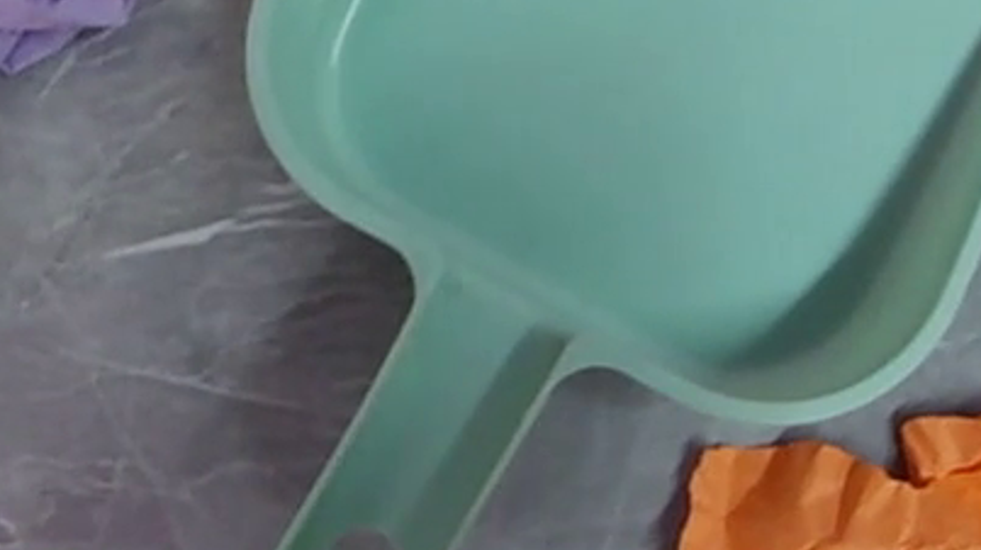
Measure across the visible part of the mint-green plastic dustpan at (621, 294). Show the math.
Physical size ~ 12.1 cm
Edges: (258, 113), (848, 408)
Size in pixels = sqrt((848 - 258)**2 + (408 - 113)**2) = 660 px
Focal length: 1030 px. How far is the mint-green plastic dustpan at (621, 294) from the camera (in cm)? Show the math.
Distance from the camera = focal length * physical size / size in pixels = 1030 * 12.1 / 660 = 18.9 cm
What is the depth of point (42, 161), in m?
0.216
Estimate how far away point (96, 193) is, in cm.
21.3
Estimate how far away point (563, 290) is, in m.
0.200
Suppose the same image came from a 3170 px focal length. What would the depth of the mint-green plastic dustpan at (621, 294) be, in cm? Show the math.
Distance from the camera = focal length * physical size / size in pixels = 3170 * 12.1 / 660 = 58.1 cm
